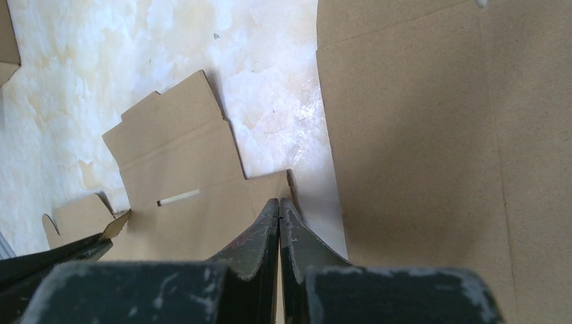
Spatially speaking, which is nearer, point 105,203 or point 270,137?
point 270,137

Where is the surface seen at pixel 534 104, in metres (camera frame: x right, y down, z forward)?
(0.080, -0.019, 0.094)

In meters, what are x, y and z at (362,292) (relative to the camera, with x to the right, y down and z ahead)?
(0.008, 0.014, 0.032)

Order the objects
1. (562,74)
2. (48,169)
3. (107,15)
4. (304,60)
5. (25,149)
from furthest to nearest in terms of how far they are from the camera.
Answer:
1. (25,149)
2. (48,169)
3. (107,15)
4. (304,60)
5. (562,74)

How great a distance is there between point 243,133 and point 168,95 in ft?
0.22

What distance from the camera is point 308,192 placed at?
0.485 ft

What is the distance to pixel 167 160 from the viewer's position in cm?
20.7

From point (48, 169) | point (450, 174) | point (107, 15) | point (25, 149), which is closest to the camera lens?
point (450, 174)

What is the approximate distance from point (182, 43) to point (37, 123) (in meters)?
0.26

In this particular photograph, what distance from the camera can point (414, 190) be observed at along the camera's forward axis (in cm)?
11.9

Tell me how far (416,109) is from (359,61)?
0.101 feet

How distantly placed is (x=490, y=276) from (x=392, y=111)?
0.235 feet

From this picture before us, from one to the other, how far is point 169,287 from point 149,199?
21.5 cm

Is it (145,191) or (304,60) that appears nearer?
(304,60)

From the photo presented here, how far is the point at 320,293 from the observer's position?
0.03 m

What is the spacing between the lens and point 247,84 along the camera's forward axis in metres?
0.16

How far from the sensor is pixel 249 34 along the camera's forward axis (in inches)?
6.06

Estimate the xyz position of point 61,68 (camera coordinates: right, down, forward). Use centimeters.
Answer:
(-20.9, -8.7, 27.7)

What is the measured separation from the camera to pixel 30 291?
0.16 m

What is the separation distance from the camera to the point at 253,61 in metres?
0.15

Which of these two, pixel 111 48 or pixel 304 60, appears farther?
pixel 111 48

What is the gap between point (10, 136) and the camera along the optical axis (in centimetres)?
38.8

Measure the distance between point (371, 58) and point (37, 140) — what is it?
383 mm
